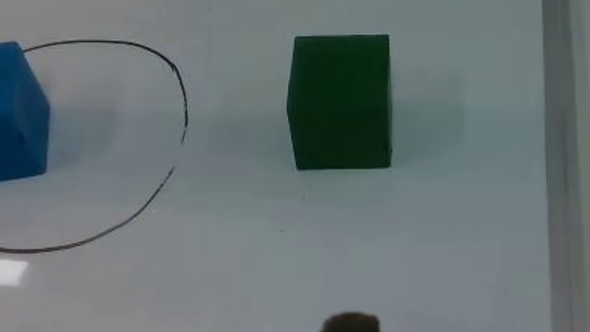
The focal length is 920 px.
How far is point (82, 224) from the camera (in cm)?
45.5
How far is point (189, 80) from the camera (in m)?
0.518
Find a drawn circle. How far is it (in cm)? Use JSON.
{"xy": [121, 112], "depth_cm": 50.3}
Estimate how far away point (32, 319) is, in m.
0.422
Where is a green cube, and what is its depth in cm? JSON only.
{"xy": [338, 97], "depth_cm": 43.6}
